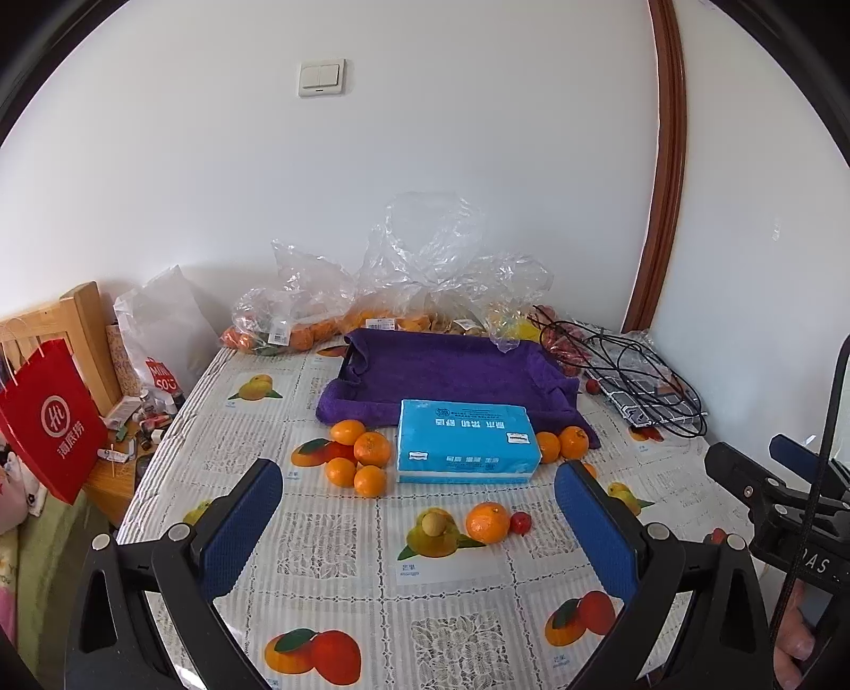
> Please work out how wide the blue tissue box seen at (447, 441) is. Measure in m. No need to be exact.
It measures about 0.09 m.
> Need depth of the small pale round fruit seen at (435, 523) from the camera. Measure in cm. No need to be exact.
Looks like 29 cm.
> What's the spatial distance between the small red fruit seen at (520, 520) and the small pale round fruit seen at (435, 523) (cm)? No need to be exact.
Estimated: 9 cm.
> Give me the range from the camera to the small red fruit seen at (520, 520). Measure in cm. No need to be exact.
30 cm or so.
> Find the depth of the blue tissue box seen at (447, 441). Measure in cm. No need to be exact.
Somewhere near 33 cm.
